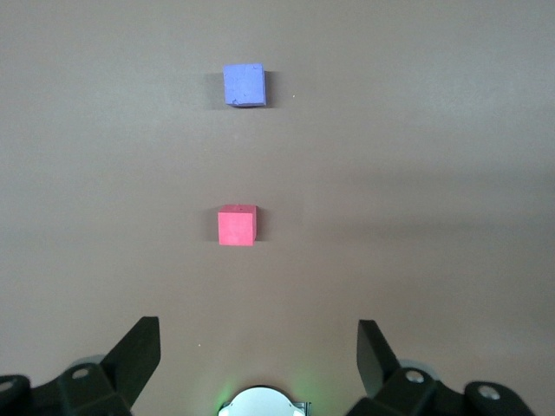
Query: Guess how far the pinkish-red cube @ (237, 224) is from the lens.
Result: 581 mm
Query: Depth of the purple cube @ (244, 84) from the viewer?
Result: 524 mm
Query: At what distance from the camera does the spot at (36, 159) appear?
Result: 619 mm
